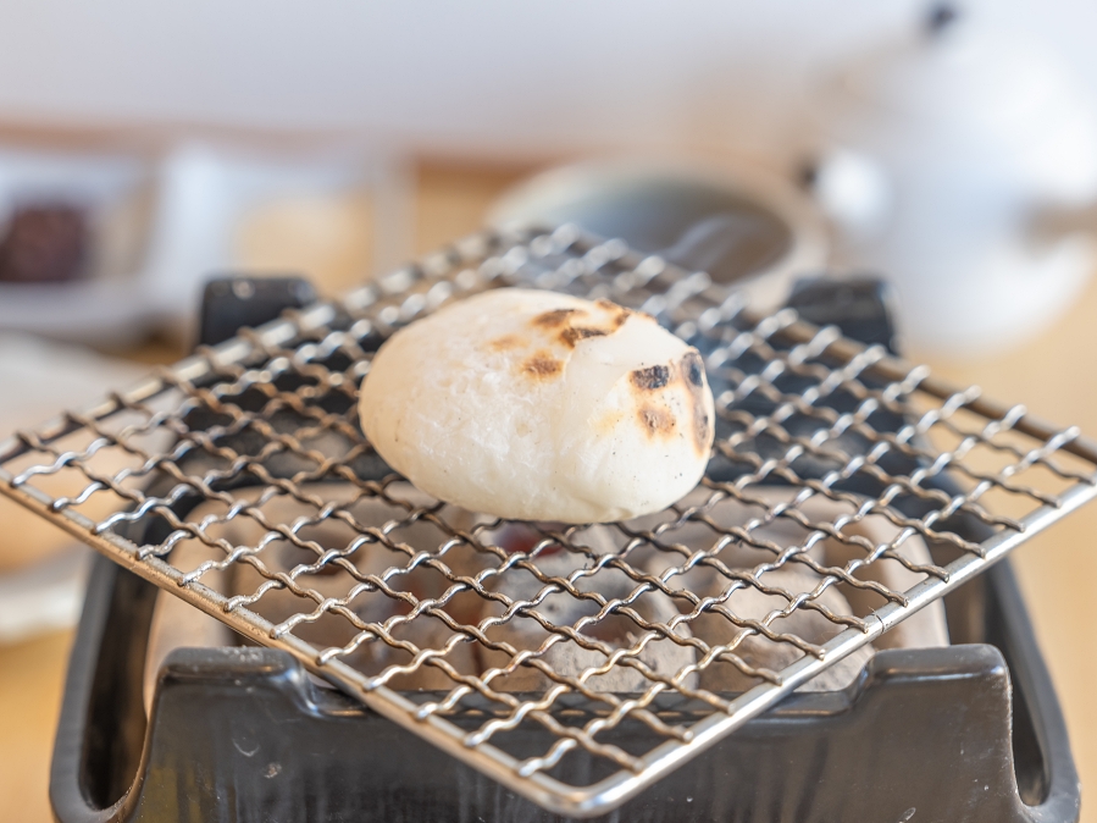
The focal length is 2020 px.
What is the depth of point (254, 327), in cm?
36.5
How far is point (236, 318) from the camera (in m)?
0.364
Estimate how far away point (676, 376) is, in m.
0.308
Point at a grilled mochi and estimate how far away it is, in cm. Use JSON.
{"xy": [539, 409], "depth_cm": 30.1}
